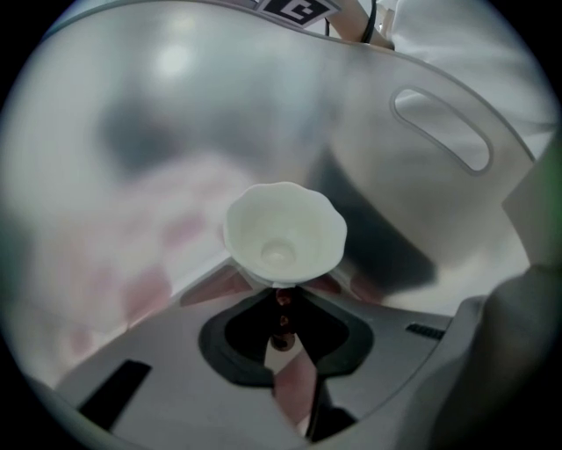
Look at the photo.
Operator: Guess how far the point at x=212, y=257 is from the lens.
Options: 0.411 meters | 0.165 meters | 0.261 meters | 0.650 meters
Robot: 0.165 meters
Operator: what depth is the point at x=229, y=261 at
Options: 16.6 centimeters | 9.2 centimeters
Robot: 16.6 centimeters
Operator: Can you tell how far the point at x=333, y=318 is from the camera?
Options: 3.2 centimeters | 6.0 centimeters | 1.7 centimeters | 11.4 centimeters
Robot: 6.0 centimeters
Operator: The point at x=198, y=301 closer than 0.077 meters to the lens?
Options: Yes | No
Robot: No
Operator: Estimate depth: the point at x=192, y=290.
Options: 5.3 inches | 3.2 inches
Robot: 5.3 inches
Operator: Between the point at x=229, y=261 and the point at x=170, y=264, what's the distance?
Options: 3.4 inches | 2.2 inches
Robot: 3.4 inches
